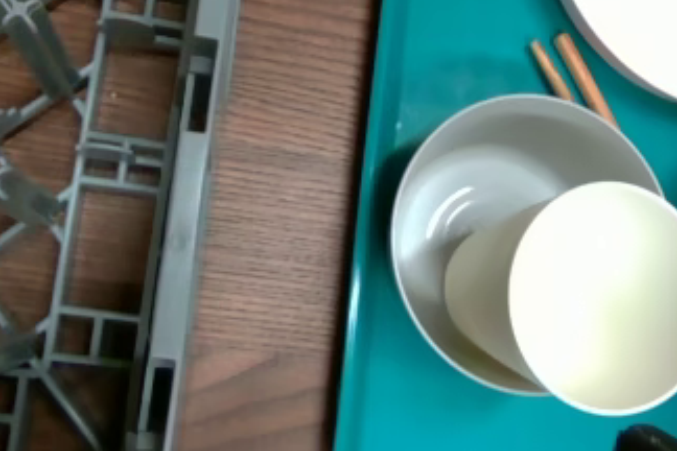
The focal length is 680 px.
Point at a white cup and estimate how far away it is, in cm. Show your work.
Pixel: (611, 297)
Edges: (542, 205), (634, 411)
Apparent span = √((634 - 542)² + (411 - 205)²) = 226 px
True span ≈ 7.4 cm
Distance from the camera = focal length · true span / apparent span = 680 · 7.4 / 226 = 22.3 cm
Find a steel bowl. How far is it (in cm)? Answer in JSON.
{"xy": [441, 230], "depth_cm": 30.8}
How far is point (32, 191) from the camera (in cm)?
22.4
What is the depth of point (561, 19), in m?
0.335
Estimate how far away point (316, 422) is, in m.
0.295
